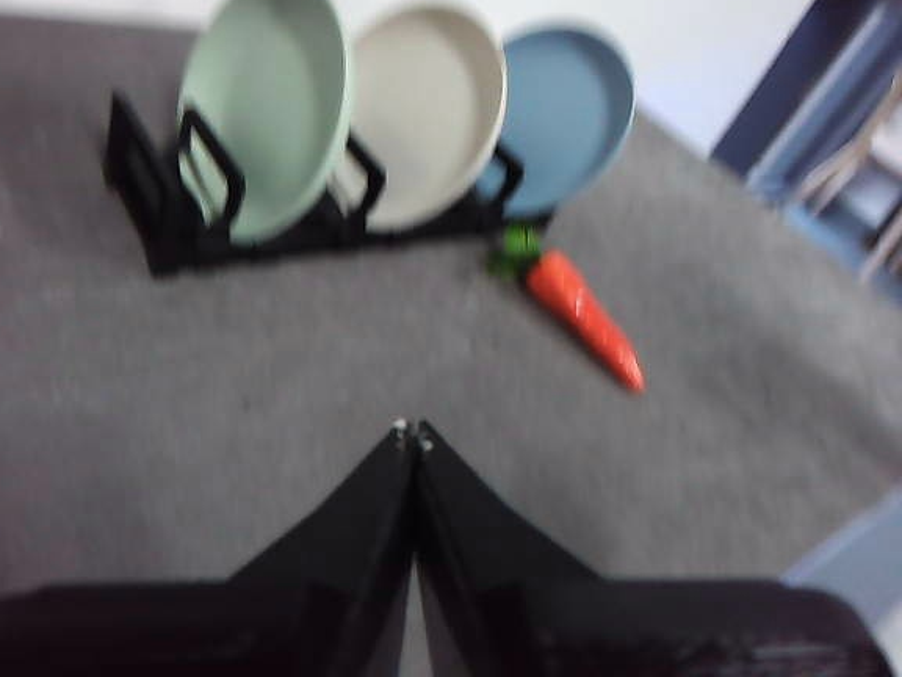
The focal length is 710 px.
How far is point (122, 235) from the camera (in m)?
0.521
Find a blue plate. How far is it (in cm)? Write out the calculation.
Pixel: (567, 113)
Endpoints: (567, 25), (567, 198)
Size in the image = 198 - 25 = 173 px
Real size ≈ 17.2 cm
Distance from the camera = focal length × real size / size in the image = 710 × 17.2 / 173 = 70.6 cm
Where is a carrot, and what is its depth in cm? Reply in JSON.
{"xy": [583, 315], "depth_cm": 59.2}
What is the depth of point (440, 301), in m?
0.586
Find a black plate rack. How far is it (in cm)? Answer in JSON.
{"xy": [157, 191], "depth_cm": 50.8}
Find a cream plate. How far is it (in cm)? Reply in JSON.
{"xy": [431, 105], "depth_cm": 60.0}
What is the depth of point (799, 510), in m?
0.550
